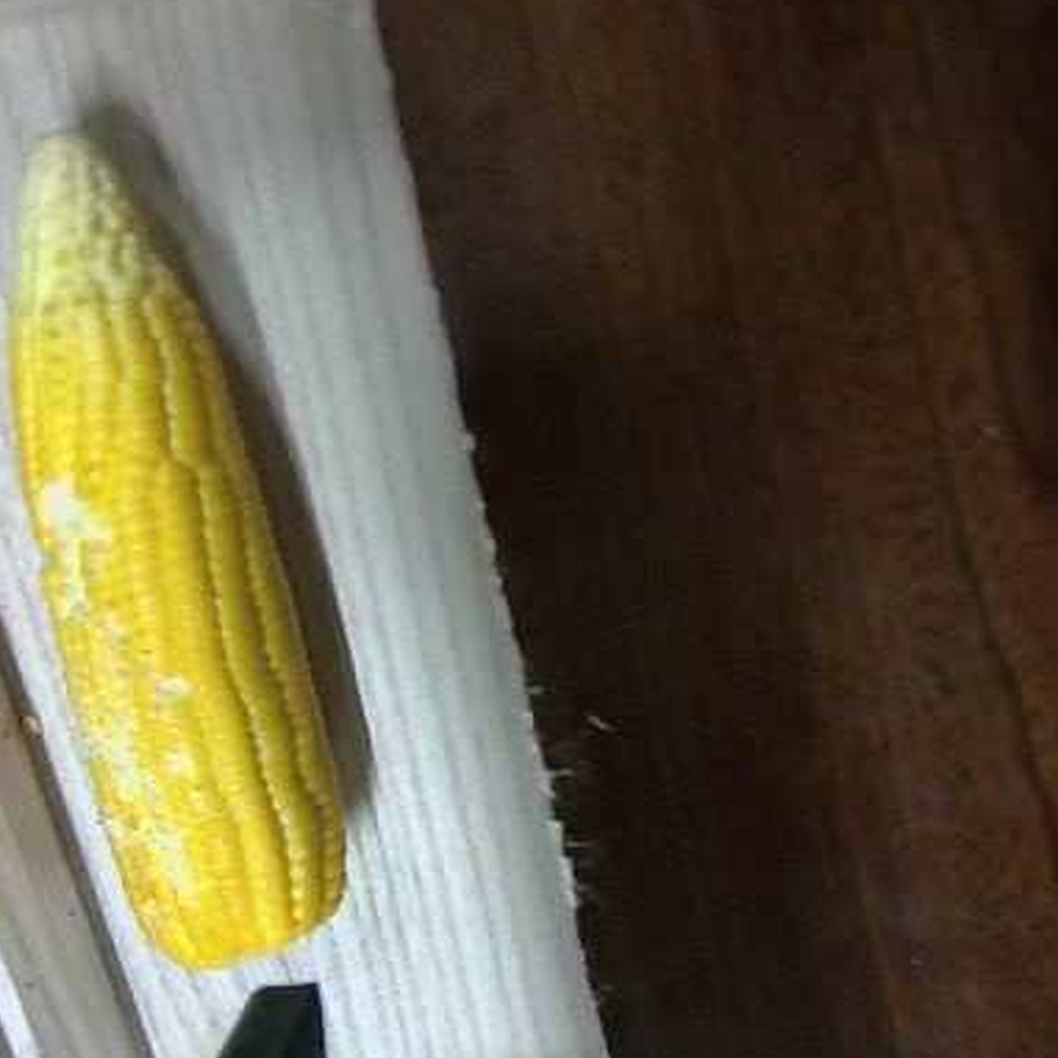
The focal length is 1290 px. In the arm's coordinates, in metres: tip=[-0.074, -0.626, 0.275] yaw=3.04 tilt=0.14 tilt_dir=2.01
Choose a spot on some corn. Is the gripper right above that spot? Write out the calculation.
Corn: at (165, 578)
Where the gripper would land: (649, 771)
Gap right in the image ~ -0.095 m
Gap up in the image ~ 0.027 m
Image right, in the arm's axes = (cos(yaw), sin(yaw)) = (cos(3.04), sin(3.04)) = (-0.995, 0.101)
Image up, in the arm's axes = (-sin(yaw), cos(yaw)) = (-0.101, -0.995)
Move = gap right * image right + gap up * image up = -0.095 * (-0.995, 0.101) + 0.027 * (-0.101, -0.995) = (0.092, -0.036) m
Goal = tip + move = (-0.074, -0.626) + (0.092, -0.036) = (0.018, -0.662) m
Length of the move = sqrt(0.092**2 + (-0.036)**2) = 0.099 m
Lined up (within 0.02 m)? 0.099 >= 0.02, so no
